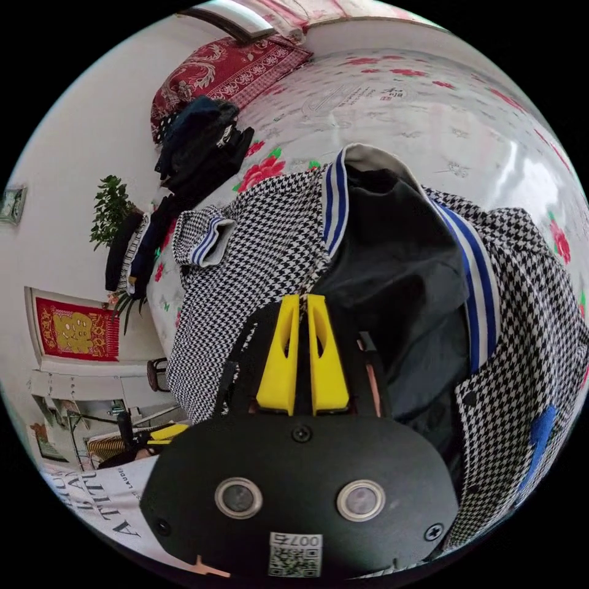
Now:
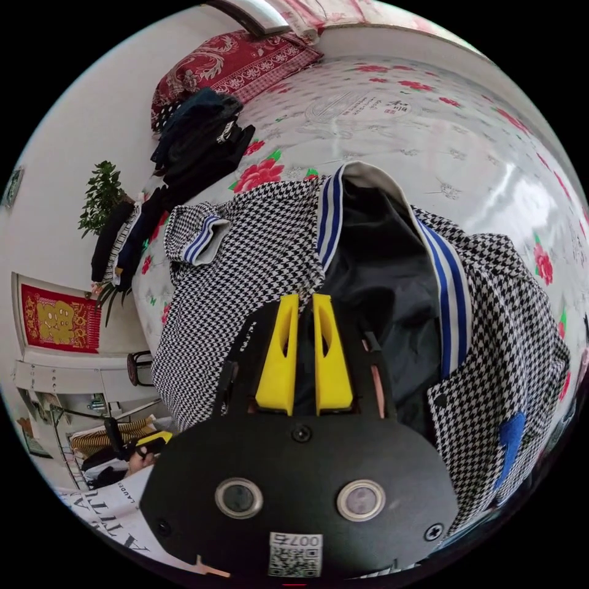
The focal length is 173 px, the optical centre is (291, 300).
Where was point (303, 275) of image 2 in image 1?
[310, 266]
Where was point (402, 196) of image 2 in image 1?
[410, 175]
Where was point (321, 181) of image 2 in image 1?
[322, 168]
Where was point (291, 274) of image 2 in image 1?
[298, 266]
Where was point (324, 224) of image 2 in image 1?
[330, 211]
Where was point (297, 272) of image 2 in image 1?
[305, 263]
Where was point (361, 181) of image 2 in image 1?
[364, 164]
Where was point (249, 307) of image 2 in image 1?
[257, 304]
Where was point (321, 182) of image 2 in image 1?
[322, 169]
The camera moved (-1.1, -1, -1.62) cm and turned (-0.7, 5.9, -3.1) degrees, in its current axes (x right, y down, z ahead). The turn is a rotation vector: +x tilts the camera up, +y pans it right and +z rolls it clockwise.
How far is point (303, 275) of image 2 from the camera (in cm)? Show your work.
In image 1: (310, 266)
Lens distortion: small
Without the rotation = (310, 266) rotated by (0.7, -5.9, 3.1) degrees = (294, 265)
Disparity in y = 265 - 275 = -10 px
Pixels from centre = 265 - 300 = -35 px
Depth = (focal length · move down - pixels from centre · move ahead) / disparity = (173 · (-1) - (-35) · (-1.62)) / (-10) = (-173 - 56.7) / (-10) = -229.7 / (-10) = 23.0 cm
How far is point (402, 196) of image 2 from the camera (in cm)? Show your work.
In image 1: (410, 175)
Lens distortion: too large to triangulate
Depth by eye ≈ 16.8 cm
